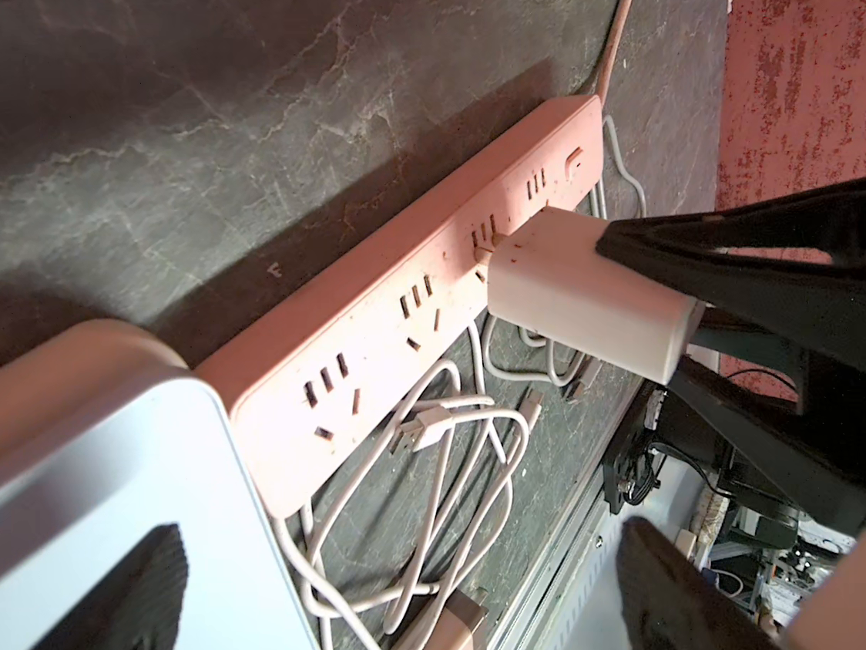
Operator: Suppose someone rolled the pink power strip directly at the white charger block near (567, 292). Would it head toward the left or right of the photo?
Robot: right
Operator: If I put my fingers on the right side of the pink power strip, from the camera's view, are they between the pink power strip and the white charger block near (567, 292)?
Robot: yes
